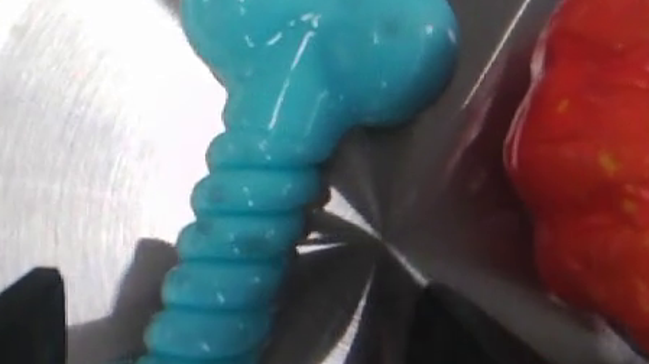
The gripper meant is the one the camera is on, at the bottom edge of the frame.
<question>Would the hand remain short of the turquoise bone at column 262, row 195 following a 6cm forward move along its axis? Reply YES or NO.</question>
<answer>NO</answer>
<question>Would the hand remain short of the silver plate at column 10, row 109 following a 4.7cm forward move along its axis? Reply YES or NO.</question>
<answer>YES</answer>
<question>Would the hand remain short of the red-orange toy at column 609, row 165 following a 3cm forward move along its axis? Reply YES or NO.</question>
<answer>NO</answer>
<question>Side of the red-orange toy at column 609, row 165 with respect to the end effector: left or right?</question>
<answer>Right for the red-orange toy at column 609, row 165.</answer>
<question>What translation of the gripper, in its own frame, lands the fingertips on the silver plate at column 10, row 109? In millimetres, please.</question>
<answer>In the gripper's frame, the offset from the fingertips to the silver plate at column 10, row 109 is 52mm to the left, 23mm up and 63mm forward.</answer>
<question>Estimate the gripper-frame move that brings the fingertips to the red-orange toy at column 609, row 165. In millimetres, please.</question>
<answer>In the end effector's own frame, reaching the red-orange toy at column 609, row 165 takes a move of 63mm to the right, 29mm up and 11mm forward.</answer>
